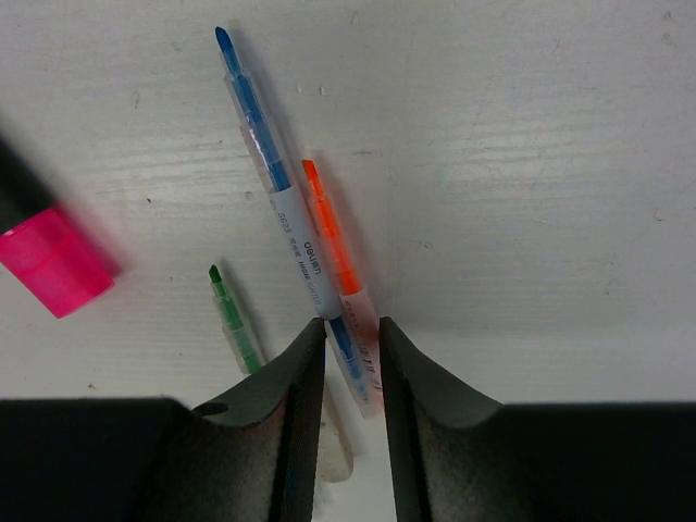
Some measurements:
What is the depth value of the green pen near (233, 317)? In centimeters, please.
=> 15
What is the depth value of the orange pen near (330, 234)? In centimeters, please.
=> 14
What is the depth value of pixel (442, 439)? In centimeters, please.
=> 5
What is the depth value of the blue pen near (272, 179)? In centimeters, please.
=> 13
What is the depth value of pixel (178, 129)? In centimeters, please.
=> 13
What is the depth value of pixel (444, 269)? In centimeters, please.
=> 15
